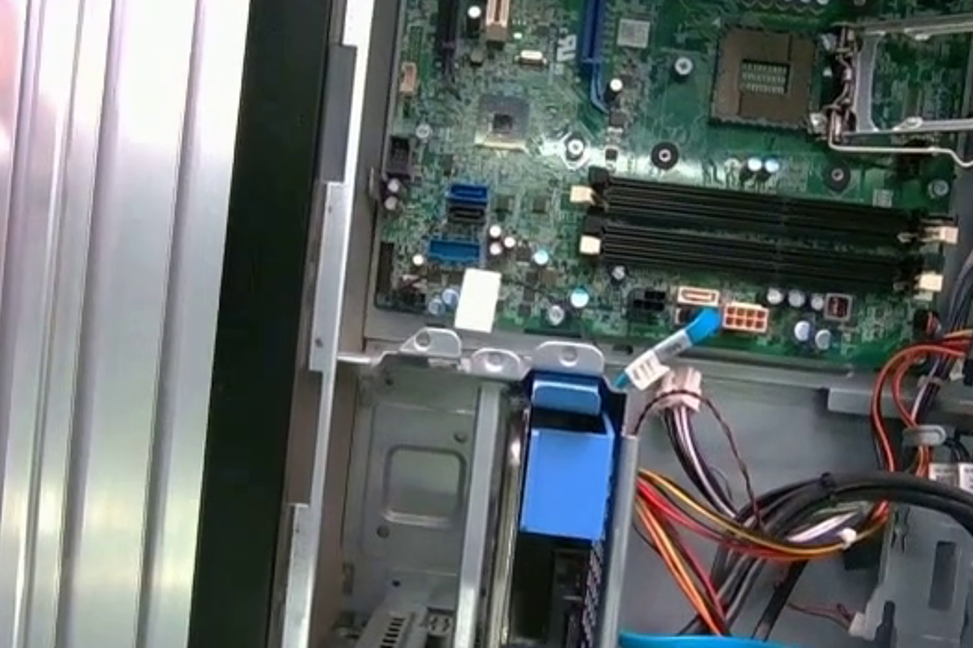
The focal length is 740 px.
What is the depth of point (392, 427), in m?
0.337
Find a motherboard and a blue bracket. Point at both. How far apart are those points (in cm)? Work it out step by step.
Motherboard: pixel (648, 129), depth ≈ 31.5 cm
Blue bracket: pixel (570, 437), depth ≈ 18.2 cm
Difference in the image plane ≈ 13.3 cm
Depth difference = 31.5 − 18.2 = 13.3 cm
Distance = √(difference in the image plane² + depth difference²) = √(13.3² + 13.3²) = 18.8 cm
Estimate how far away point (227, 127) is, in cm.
34.0
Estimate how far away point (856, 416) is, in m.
0.328
